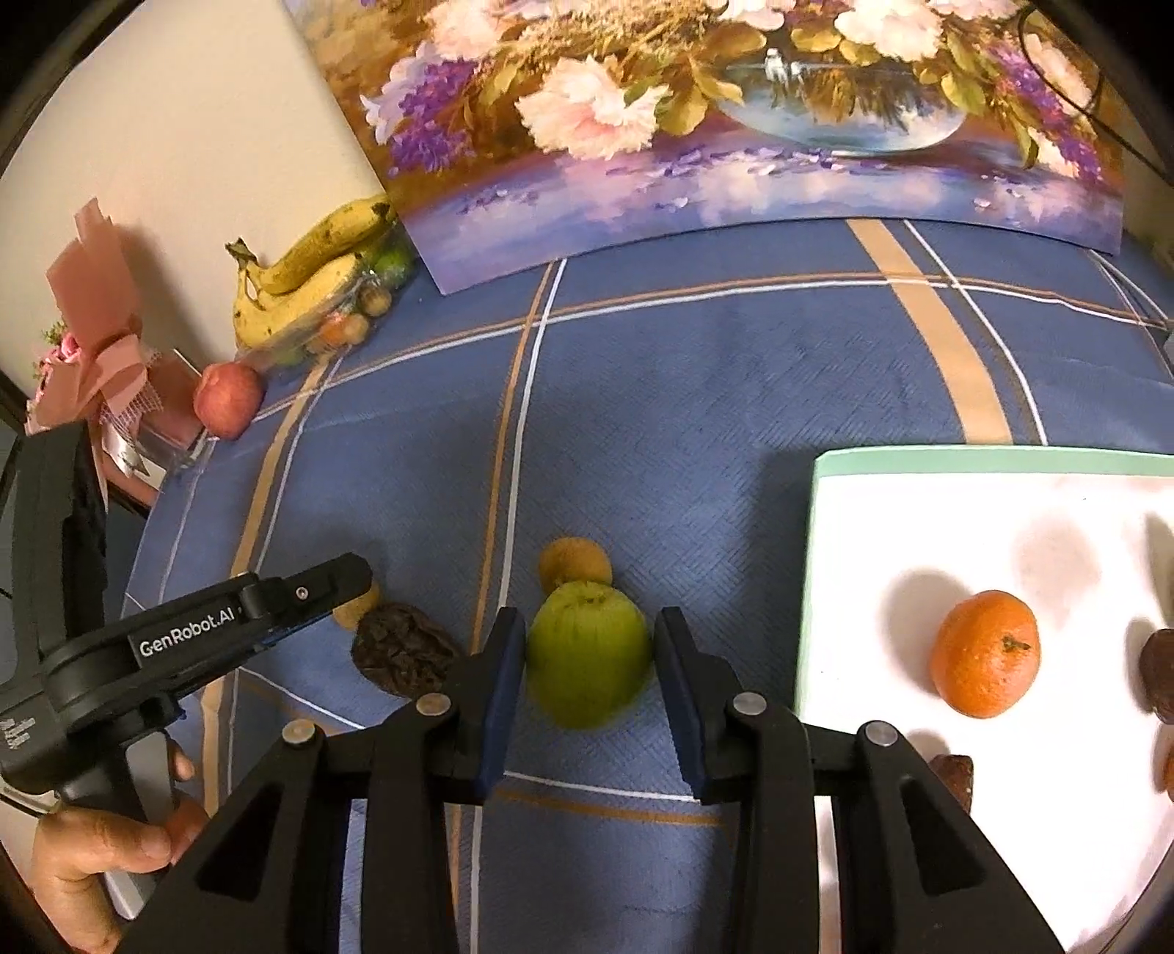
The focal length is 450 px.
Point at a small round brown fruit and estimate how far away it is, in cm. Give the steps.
Pixel: (574, 562)
Opposite edges: (537, 568), (608, 557)
Apparent span = √((608 − 537)² + (568 − 557)²) = 72 px
Real span ≈ 2.5 cm
Distance = focal length × real span / apparent span = 450 × 2.5 / 72 = 15.6 cm
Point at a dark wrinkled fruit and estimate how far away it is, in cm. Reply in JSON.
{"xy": [402, 659], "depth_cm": 15.1}
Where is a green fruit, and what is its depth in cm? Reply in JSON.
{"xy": [588, 661], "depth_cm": 10.5}
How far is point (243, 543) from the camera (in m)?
0.264
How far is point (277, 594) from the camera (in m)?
0.120
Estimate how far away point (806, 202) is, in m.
0.204
